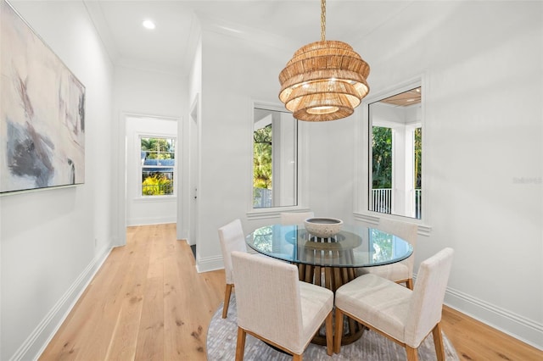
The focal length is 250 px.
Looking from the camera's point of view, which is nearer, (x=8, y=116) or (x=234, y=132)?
(x=8, y=116)

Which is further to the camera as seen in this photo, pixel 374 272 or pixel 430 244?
pixel 430 244

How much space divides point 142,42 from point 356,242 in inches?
155

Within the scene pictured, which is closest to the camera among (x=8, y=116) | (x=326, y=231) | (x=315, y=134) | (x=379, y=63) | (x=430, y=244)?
(x=8, y=116)

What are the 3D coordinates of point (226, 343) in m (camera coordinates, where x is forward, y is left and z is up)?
(1.77, 0.32, -1.16)

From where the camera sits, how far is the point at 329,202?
3.94 metres

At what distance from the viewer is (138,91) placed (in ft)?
14.0

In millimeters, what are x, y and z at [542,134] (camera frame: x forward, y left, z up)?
(1798, -1955, 334)

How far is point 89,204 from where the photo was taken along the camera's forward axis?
293cm

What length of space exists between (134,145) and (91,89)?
3176 millimetres

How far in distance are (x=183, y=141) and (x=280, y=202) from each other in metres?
2.18

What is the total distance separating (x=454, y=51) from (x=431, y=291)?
2.26 meters

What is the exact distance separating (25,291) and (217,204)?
6.24 ft

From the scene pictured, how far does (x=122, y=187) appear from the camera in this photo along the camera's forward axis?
4211 millimetres

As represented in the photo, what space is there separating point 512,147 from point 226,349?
2618 mm

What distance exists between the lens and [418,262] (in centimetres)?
272

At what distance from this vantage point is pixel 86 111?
9.12ft

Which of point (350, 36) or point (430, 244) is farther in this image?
point (350, 36)

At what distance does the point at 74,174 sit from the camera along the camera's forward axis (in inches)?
91.7

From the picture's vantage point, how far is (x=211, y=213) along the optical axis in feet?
10.5

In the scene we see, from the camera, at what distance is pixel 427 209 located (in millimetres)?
2576

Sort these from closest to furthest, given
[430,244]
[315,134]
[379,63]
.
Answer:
[430,244] → [379,63] → [315,134]

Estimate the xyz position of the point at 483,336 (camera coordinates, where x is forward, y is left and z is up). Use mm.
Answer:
(1908, -1621, -1199)
